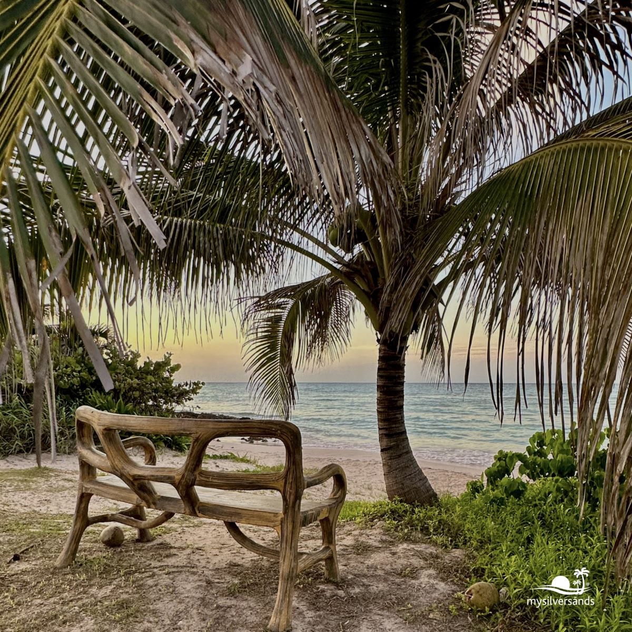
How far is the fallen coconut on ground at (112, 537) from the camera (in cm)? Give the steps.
Opposite edges: (99, 536), (124, 536)
Actual span ≈ 14.6 cm
Span in the image = 124 − 99 = 25 px
Focal length ≈ 550 px
Depth = focal length × actual span / span in the image = 550 × 14.6 / 25 = 321.2 cm
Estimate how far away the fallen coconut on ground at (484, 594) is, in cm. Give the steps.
Opposite edges: (464, 596), (499, 596)
Actual span ≈ 15.8 cm
Span in the image = 499 − 464 = 35 px
Depth = focal length × actual span / span in the image = 550 × 15.8 / 35 = 248.3 cm
